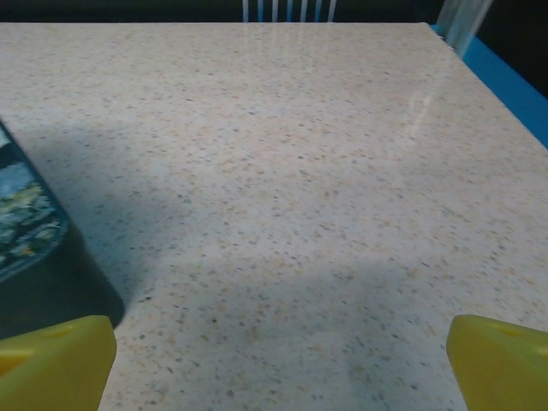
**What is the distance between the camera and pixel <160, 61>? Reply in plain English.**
It's about 13.1 in away.

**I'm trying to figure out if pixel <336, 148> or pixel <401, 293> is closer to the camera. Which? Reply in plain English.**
Looks like pixel <401, 293>.

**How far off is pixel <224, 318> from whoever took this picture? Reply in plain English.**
The depth is 6.8 in.

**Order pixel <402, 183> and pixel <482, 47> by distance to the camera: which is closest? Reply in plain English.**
Pretty sure it's pixel <402, 183>.

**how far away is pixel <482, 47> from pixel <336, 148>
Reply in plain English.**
That's roughly 11.9 in.

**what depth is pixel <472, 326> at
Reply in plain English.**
3.3 in or so.

